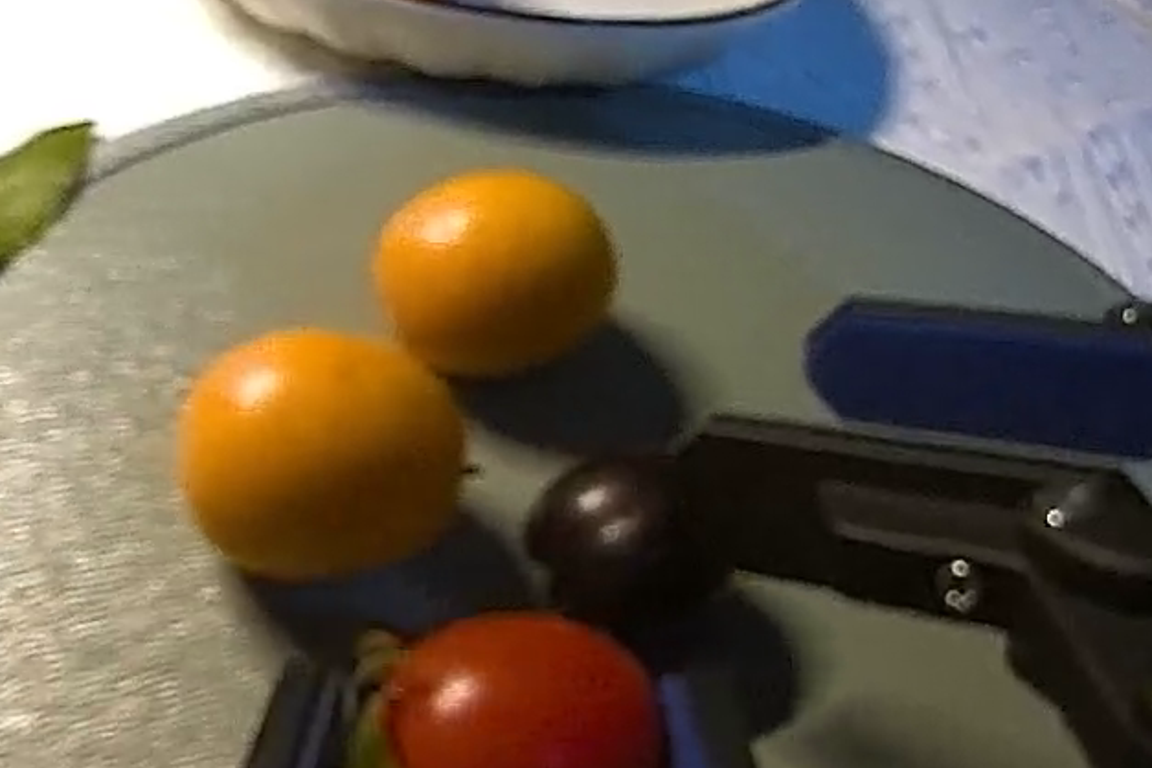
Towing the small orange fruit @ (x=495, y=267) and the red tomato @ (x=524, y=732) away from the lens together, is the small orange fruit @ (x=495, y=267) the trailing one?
no

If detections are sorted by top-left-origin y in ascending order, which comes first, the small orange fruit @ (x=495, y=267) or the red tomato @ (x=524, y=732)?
the small orange fruit

